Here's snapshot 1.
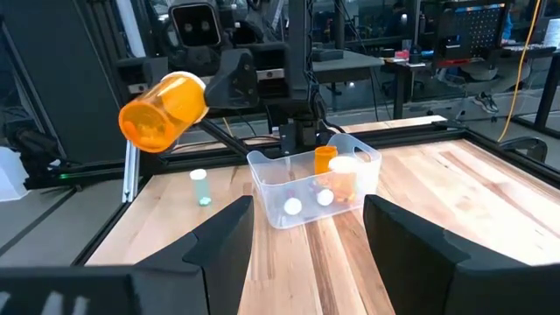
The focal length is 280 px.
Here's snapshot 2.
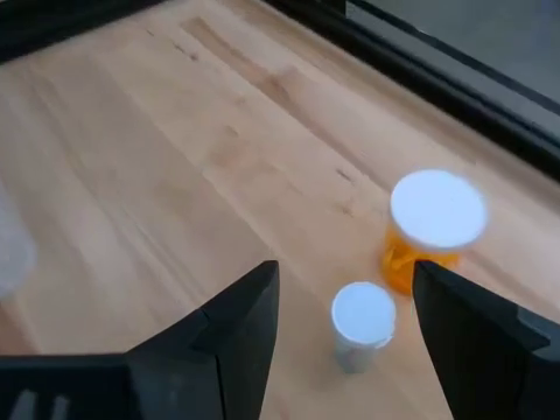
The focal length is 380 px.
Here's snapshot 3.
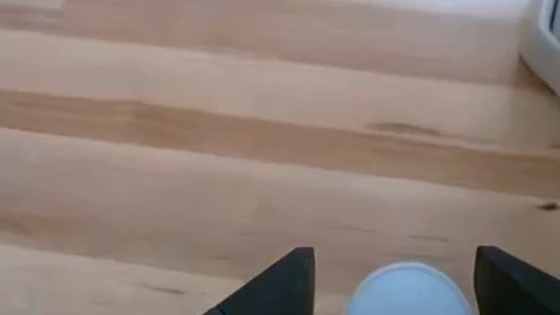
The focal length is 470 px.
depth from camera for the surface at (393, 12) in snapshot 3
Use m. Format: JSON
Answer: {"result_m": 0.202}
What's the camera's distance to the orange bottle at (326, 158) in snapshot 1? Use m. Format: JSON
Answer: {"result_m": 0.486}
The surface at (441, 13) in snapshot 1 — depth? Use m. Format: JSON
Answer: {"result_m": 1.947}
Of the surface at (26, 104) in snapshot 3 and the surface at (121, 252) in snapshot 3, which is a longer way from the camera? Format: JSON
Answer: {"result": "surface at (26, 104) in snapshot 3"}
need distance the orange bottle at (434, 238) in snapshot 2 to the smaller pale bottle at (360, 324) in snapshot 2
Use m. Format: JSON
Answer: {"result_m": 0.050}
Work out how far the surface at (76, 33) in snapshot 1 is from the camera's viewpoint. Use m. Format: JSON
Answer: {"result_m": 2.088}
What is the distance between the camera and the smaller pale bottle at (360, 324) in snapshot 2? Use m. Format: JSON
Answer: {"result_m": 0.148}
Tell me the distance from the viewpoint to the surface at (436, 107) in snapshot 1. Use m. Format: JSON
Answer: {"result_m": 3.415}
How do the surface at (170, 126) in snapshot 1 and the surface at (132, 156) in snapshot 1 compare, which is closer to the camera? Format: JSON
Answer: {"result": "surface at (170, 126) in snapshot 1"}
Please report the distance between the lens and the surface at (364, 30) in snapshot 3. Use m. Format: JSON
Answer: {"result_m": 0.200}
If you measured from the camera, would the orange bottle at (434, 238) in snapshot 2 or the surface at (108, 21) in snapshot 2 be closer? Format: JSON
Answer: {"result": "orange bottle at (434, 238) in snapshot 2"}
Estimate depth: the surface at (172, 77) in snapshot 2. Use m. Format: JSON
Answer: {"result_m": 0.345}
